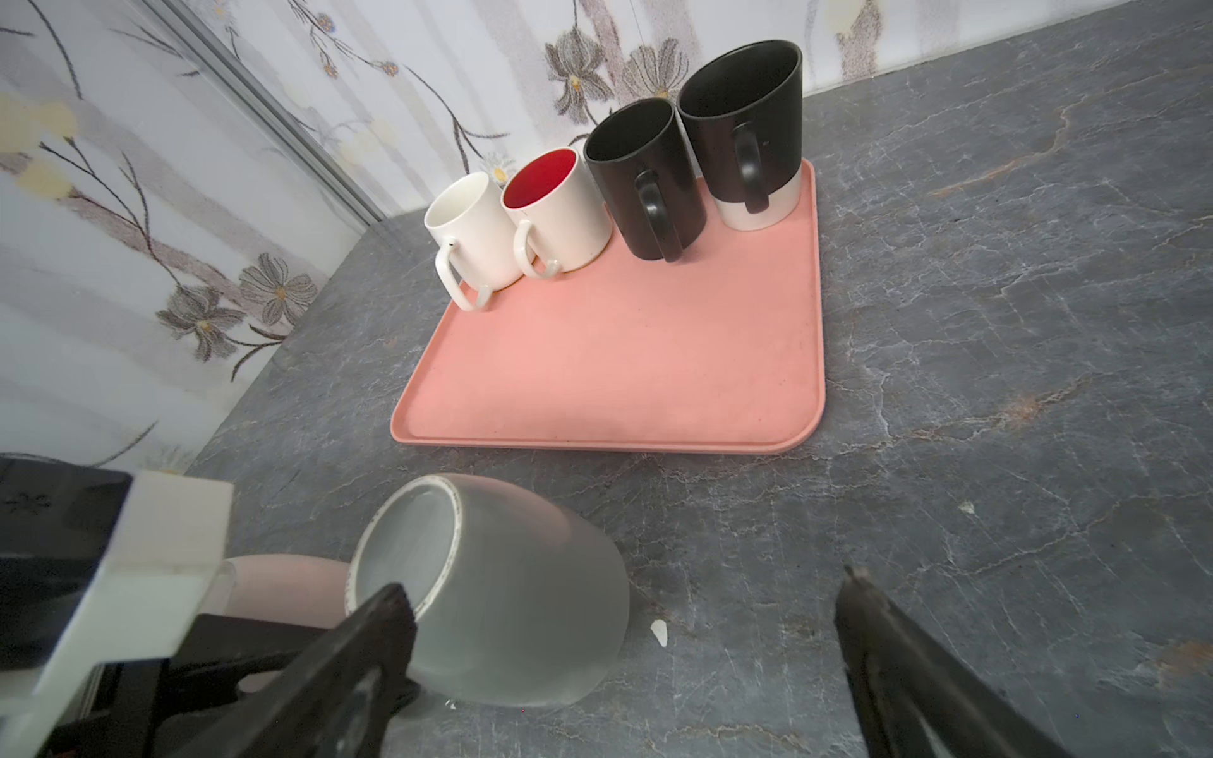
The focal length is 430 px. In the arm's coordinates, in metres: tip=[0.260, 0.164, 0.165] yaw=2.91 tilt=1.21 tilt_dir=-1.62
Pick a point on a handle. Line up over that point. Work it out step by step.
Handle: at (646, 180)
Going straight down, the gripper lands at: (759, 681)
Gap right in the picture ≈ -0.007 m
Gap up in the picture ≈ 0.286 m
Picture right, in the arm's axes = (cos(yaw), sin(yaw)) = (cos(2.91), sin(2.91)) = (-0.973, 0.230)
Picture up, in the arm's axes = (-sin(yaw), cos(yaw)) = (-0.230, -0.973)
Move = gap right × picture right + gap up × picture up = -0.007 × (-0.973, 0.230) + 0.286 × (-0.230, -0.973) = (-0.059, -0.280) m
New position = tip + move = (0.260, 0.164) + (-0.059, -0.280) = (0.201, -0.116) m
Distance to move = √((-0.059)² + (-0.280)²) = 0.286 m
Lined up to begin with (within 0.02 m)? 0.286 ≥ 0.02, so no
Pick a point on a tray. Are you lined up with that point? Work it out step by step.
Tray: at (633, 354)
Going straight down, the gripper lands at: (759, 681)
Gap right in the picture ≈ -0.054 m
Gap up in the picture ≈ 0.204 m
Picture right, in the arm's axes = (cos(yaw), sin(yaw)) = (cos(2.91), sin(2.91)) = (-0.973, 0.230)
Picture up, in the arm's axes = (-sin(yaw), cos(yaw)) = (-0.230, -0.973)
Move = gap right × picture right + gap up × picture up = -0.054 × (-0.973, 0.230) + 0.204 × (-0.230, -0.973) = (0.006, -0.211) m
New position = tip + move = (0.260, 0.164) + (0.006, -0.211) = (0.266, -0.047) m
Distance to move = √(0.006² + (-0.211)²) = 0.211 m
Lined up (within 0.02 m)? 0.211 ≥ 0.02, so no
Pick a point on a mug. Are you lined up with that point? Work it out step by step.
Mug: at (747, 85)
Going straight down, the gripper lands at: (759, 681)
Gap right in the picture ≈ 0.082 m (measured in the arm's xy plane; from this camera angle, the point appears left of the landing spot)
Gap up in the picture ≈ 0.346 m
Picture right, in the arm's axes = (cos(yaw), sin(yaw)) = (cos(2.91), sin(2.91)) = (-0.973, 0.230)
Picture up, in the arm's axes = (-sin(yaw), cos(yaw)) = (-0.230, -0.973)
Move = gap right × picture right + gap up × picture up = 0.082 × (-0.973, 0.230) + 0.346 × (-0.230, -0.973) = (-0.159, -0.318) m
New position = tip + move = (0.260, 0.164) + (-0.159, -0.318) = (0.101, -0.154) m
Distance to move = √((-0.159)² + (-0.318)²) = 0.356 m
Lined up (within 0.02 m)? 0.356 ≥ 0.02, so no
